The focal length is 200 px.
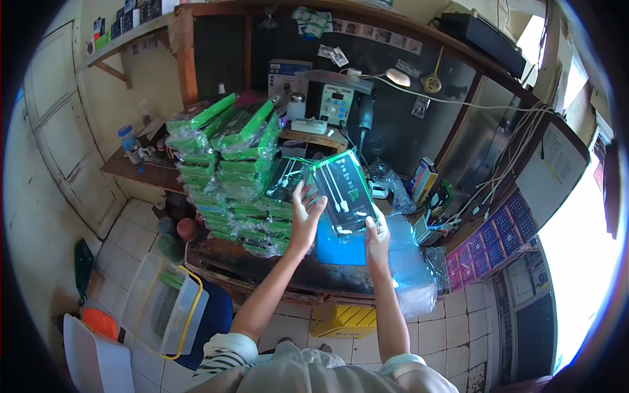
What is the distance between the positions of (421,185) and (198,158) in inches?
32.83

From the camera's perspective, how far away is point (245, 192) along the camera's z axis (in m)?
0.438

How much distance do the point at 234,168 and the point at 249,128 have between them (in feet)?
0.317

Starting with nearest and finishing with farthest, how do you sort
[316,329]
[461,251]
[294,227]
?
[294,227] → [461,251] → [316,329]

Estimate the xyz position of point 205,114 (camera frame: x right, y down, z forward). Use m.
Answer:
(-0.223, -0.157, 0.359)

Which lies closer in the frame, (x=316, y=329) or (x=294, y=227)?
(x=294, y=227)

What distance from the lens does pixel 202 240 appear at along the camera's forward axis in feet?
1.953

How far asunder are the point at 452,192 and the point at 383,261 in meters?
0.531

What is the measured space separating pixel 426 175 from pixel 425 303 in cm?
50.5

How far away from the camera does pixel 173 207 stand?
49.75 inches

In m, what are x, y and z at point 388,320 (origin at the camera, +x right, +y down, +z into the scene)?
(0.155, 0.266, 0.324)

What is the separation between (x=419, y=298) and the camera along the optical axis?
0.517m

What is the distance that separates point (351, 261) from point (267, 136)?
45.7 cm

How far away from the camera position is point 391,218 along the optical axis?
0.715 meters

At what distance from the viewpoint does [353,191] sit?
0.404m

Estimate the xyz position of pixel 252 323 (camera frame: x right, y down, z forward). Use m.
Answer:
(-0.113, 0.254, 0.308)

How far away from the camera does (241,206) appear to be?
51.5cm

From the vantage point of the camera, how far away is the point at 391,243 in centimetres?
67.0

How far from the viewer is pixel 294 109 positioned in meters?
0.546

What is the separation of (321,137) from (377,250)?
0.323 meters

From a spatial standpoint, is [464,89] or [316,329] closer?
[464,89]

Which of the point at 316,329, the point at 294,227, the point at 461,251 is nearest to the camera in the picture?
the point at 294,227
